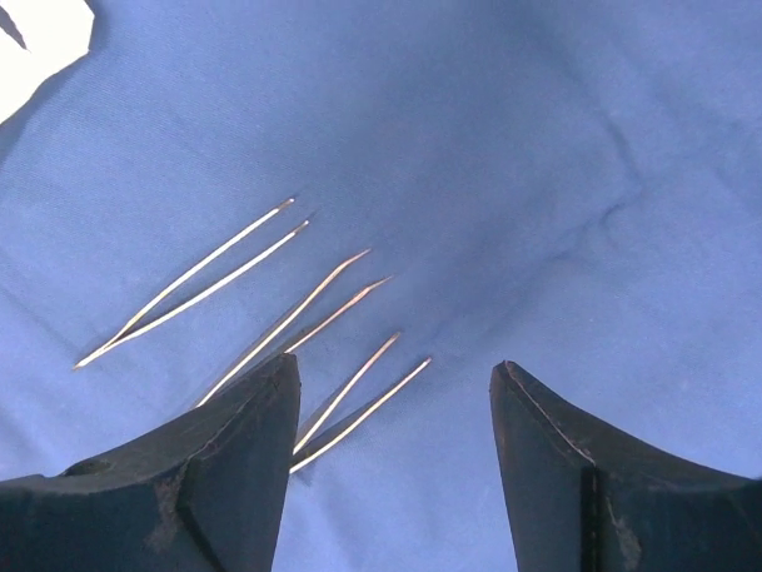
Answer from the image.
Input: Which way to the cloth at (629,178) from the tool tip, left or right?
Output: Right
Input: Would the cloth at (629,178) remain out ahead of the end effector after it moves 0.04 metres forward?
Output: Yes
